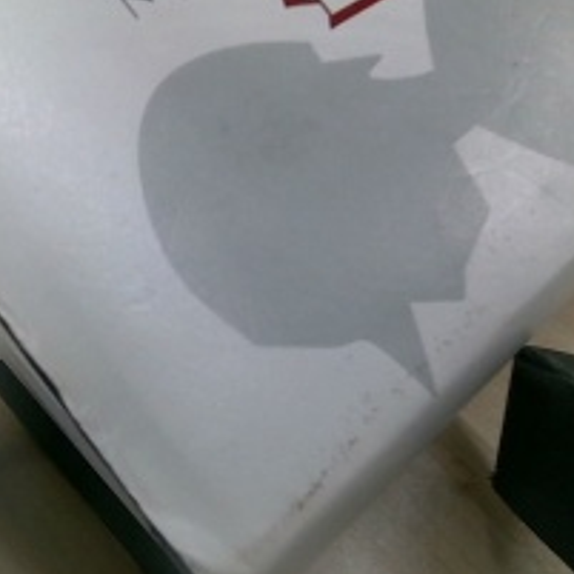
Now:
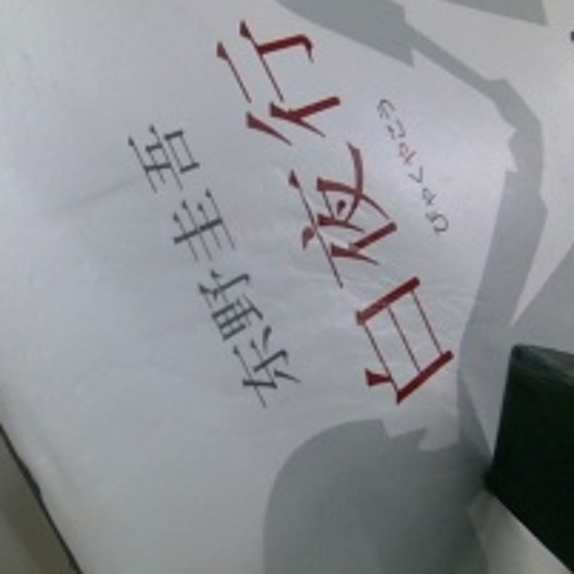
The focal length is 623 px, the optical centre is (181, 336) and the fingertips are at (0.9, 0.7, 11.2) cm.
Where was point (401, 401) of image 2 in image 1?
[336, 25]
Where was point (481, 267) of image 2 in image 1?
out of view
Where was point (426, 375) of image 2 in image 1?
out of view
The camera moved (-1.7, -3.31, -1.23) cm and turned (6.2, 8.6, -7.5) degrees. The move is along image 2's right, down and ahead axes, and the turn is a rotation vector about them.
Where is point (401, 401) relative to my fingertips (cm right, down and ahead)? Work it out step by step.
Same point in image 1: (336, 25)
Lens distortion: small
Corrected for the turn = (336, 25) rotated by (-6.2, -8.6, 7.5) degrees = (267, 128)
Disparity in y = 128 - 401 = -273 px
Pixels from centre = 128 - 336 = -208 px
Depth = (focal length * move down - pixels from centre * move ahead) / disparity = (623 * (-3.31) - (-208) * (-1.23)) / (-273) = (-2062.13 - 255.84) / (-273) = -2317.97 / (-273) = 8.5 cm
Right of the camera = (x - centre x) * depth / focal length = (401 - 181) * 8.5 / 623 = 3.0 cm
Down from the camera = (y - centre y) * depth / focal length = (401 - 336) * 8.5 / 623 = 0.9 cm
Offset = (right, down, depth) - fingertips = (3.0, 0.9, 8.5) - (0.9, 0.7, 11.2) = (2.1, 0.2, -2.7) cm
Is that point where the fingertips would close? maybe
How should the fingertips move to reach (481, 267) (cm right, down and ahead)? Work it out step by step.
Same point in image 1: out of view, so can't triangulate
Depth by eye ≈ 9.7 cm
Right of the camera = (x - centre x) * depth / focal length = (481 - 181) * 9.7 / 623 = 4.7 cm
Down from the camera = (y - centre y) * depth / focal length = (267 - 336) * 9.7 / 623 = -1.1 cm
Offset = (right, down, depth) - fingertips = (4.7, -1.1, 9.7) - (0.9, 0.7, 11.2) = (3.8, -1.8, -1.5) cm
Is that point where the fingertips would close? no
